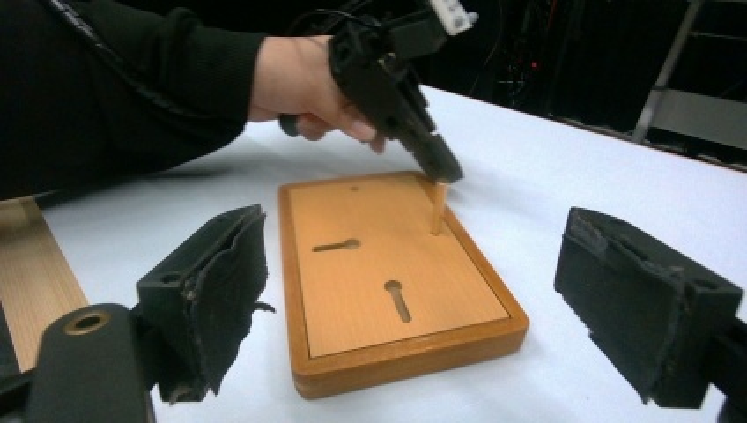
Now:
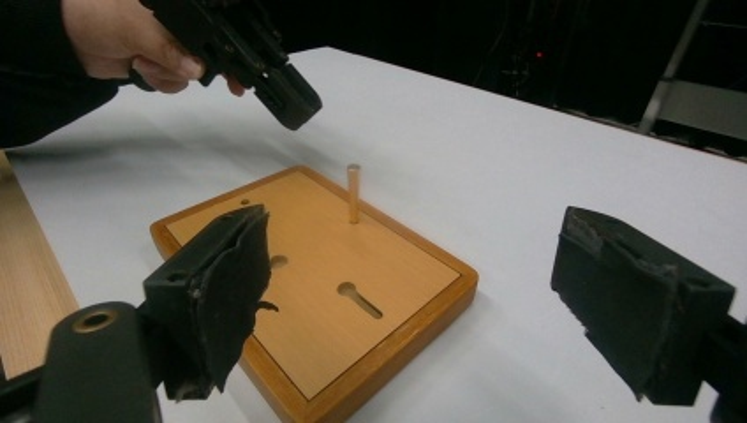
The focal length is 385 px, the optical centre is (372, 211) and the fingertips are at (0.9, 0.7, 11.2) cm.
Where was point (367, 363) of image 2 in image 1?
[371, 353]
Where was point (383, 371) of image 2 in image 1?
[383, 366]
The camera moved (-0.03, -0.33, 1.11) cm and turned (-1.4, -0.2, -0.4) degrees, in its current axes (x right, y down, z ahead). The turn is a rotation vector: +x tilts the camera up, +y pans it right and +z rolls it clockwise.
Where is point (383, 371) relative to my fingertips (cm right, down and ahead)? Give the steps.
Match in image 1: (383, 366)
Lens distortion: small
With the camera's turn undone = (383, 366) rotated by (1.4, 0.2, 0.4) degrees = (383, 355)
Disparity in y = 355 − 371 = -16 px
Pixels from centre = 355 − 211 = 144 px
Depth = (focal length × move down − pixels from centre × move ahead) ÷ disparity = (385 × (-0.33) − 144 × 1.11) ÷ (-16) = (-127.05 − 159.84) ÷ (-16) = -286.89 ÷ (-16) = 17.9 cm
Right of the camera = (x − centre x) × depth ÷ focal length = (383 − 372) × 17.9 ÷ 385 = 0.5 cm
Down from the camera = (y − centre y) × depth ÷ focal length = (371 − 211) × 17.9 ÷ 385 = 7.4 cm
Offset = (right, down, depth) − fingertips = (0.5, 7.4, 17.9) − (0.9, 0.7, 11.2) = (-0.4, 6.7, 6.7) cm
Between the fingers? no
